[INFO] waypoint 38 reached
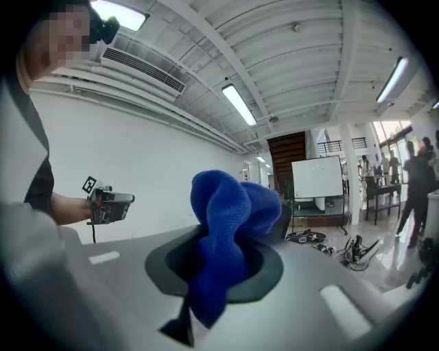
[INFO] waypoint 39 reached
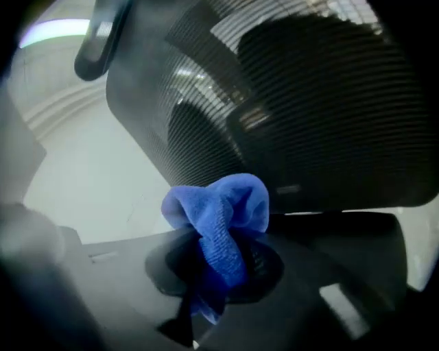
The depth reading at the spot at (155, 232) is 0.9 m.
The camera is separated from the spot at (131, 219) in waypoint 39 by 0.8 m.
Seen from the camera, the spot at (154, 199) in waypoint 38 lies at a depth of 1.6 m.
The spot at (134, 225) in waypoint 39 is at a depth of 0.8 m.
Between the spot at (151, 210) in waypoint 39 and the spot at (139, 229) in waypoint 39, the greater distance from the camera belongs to the spot at (151, 210) in waypoint 39.
